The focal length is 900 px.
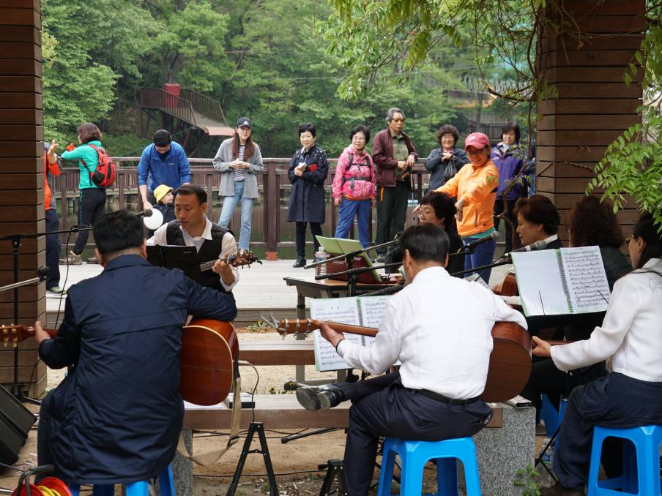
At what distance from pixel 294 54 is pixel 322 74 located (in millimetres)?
1679

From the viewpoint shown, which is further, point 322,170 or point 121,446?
point 322,170

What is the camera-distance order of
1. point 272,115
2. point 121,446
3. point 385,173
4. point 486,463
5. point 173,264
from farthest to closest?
point 272,115, point 385,173, point 173,264, point 486,463, point 121,446

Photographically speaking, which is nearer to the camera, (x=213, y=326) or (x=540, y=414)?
(x=213, y=326)

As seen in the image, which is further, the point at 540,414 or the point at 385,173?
the point at 385,173

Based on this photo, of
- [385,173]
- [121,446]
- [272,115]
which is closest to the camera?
[121,446]

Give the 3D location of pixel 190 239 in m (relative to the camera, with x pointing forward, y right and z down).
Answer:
(5.60, -0.87, -0.05)

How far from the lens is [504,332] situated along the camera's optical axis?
3.88 metres

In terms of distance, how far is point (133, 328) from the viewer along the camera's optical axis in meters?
3.45

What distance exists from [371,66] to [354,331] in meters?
4.90

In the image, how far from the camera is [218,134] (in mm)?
35544

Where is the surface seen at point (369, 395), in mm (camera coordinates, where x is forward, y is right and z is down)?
(3851, 164, 631)

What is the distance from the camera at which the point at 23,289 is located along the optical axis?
607 centimetres

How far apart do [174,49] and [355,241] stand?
31610mm

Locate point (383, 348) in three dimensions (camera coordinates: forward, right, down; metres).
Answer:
(3.67, 0.21, 0.41)

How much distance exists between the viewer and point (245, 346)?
5349 millimetres

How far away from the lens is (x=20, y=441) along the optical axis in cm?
495

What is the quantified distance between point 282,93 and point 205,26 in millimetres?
3985

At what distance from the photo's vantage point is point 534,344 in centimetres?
438

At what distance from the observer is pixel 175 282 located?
3599mm

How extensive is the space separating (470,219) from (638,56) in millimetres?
4031

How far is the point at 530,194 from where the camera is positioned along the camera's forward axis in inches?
339

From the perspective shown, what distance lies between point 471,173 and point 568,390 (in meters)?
3.13
